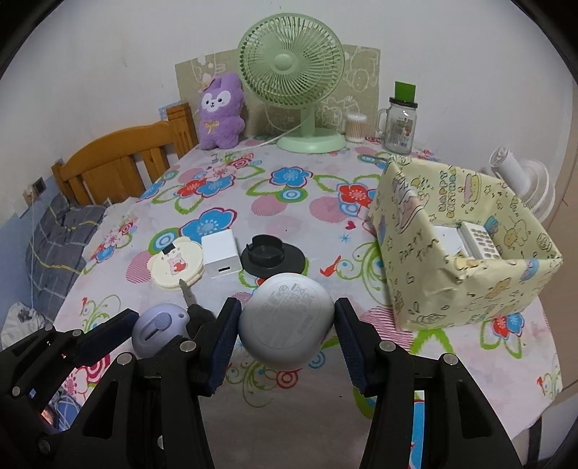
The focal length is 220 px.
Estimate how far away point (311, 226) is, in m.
0.281
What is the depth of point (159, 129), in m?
0.557
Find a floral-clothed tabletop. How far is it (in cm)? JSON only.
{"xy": [289, 202], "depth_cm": 32.2}
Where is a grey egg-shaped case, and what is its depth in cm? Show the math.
Pixel: (285, 321)
Edge pixels: (249, 298), (323, 343)
Span in pixels = sqrt((323 - 249)^2 + (343 - 298)^2) = 87 px
Real span ≈ 4.3 cm
Distance = focal length * real span / span in pixels = 220 * 4.3 / 87 = 10.9 cm
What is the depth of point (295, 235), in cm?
27.0
